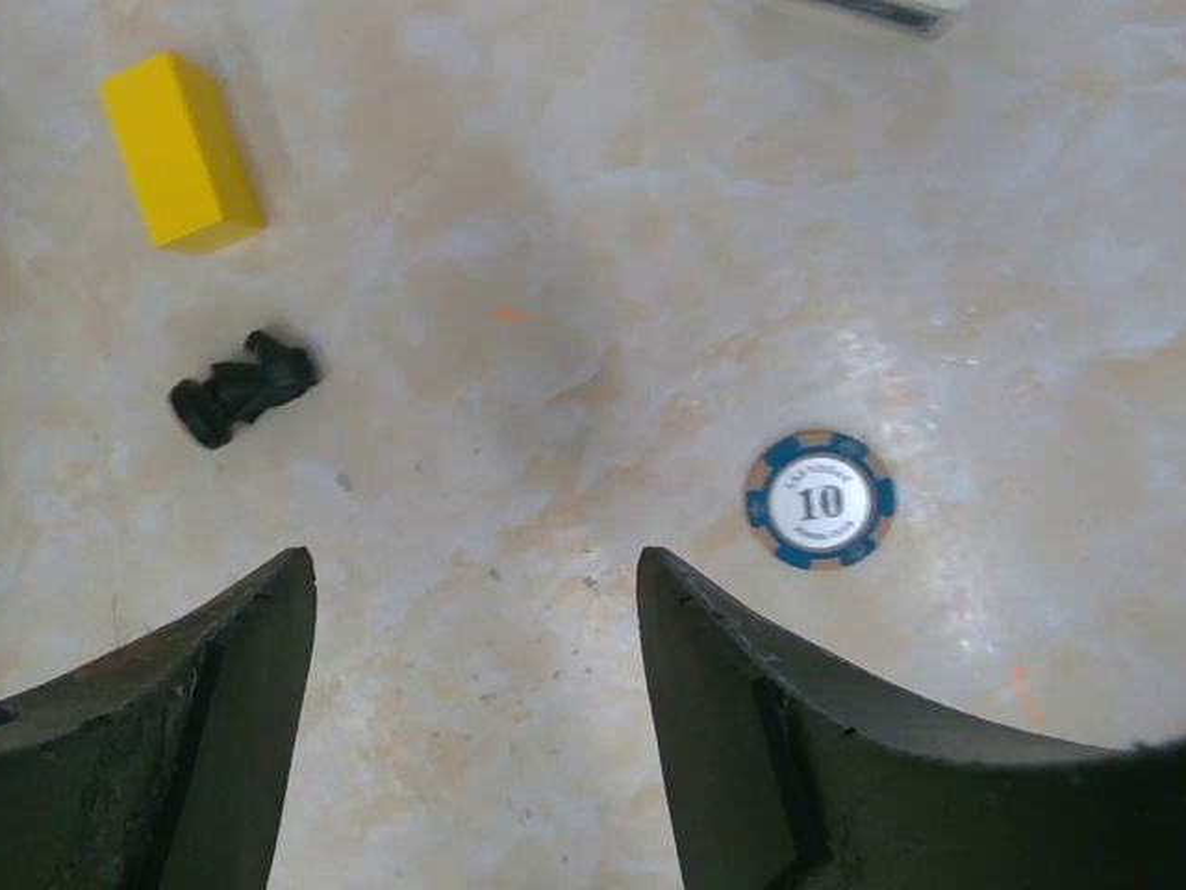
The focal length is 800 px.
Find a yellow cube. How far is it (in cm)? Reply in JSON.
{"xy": [199, 204], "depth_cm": 22.7}
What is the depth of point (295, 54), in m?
0.240
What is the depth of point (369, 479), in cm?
25.5
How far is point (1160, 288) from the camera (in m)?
0.201
